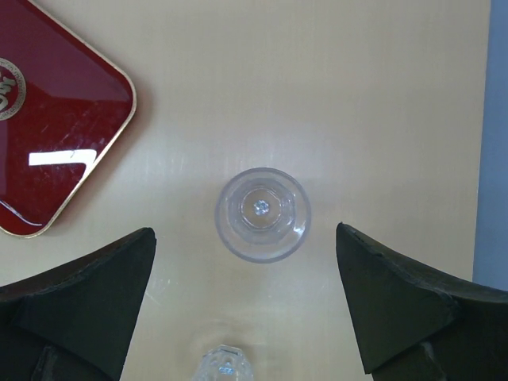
If the centre marker had to be moved to sit on the gold emblem, should the marker go left or right? Left
If a tool sits on the right side of the gold emblem in the camera's view and pushes it sideways, will the gold emblem move away from the gripper? Yes
